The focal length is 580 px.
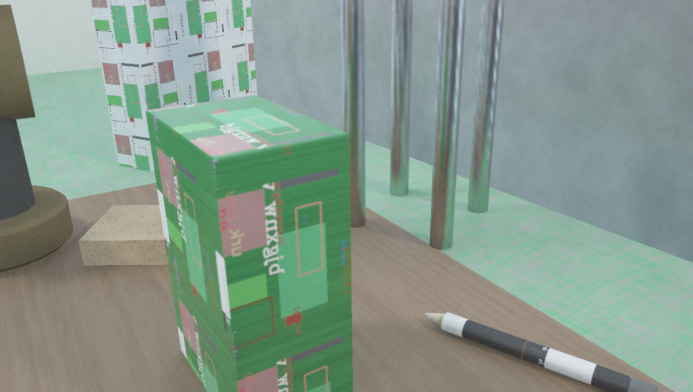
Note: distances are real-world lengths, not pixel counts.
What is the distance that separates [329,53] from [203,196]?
88.8cm

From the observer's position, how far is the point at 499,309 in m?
0.398

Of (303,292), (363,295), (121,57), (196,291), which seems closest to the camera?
(303,292)

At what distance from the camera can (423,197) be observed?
0.591 meters

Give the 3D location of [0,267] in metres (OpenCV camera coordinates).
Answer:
(-0.271, 0.056, 0.453)

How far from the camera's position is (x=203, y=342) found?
306mm

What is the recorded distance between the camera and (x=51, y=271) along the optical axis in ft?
1.502

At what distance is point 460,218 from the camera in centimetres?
54.1

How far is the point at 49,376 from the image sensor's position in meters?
0.341

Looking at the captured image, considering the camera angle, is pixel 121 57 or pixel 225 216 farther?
pixel 121 57

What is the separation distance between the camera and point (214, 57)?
2.384 feet

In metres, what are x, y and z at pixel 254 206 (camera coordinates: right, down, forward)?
(-0.039, 0.004, 0.243)

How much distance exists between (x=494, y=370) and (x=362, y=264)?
0.492 feet

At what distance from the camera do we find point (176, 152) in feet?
0.886

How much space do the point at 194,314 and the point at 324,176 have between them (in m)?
0.115

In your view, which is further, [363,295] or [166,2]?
[166,2]

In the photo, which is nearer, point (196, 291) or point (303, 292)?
point (303, 292)

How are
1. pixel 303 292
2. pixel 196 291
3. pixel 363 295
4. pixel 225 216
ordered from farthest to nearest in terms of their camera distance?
pixel 363 295 → pixel 196 291 → pixel 303 292 → pixel 225 216

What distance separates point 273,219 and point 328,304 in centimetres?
5.9

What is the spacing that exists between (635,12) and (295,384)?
54.4cm

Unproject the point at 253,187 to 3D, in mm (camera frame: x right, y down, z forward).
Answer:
(-38, -4, 240)

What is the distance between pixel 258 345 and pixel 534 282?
24.6 cm

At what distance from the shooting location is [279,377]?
0.918ft
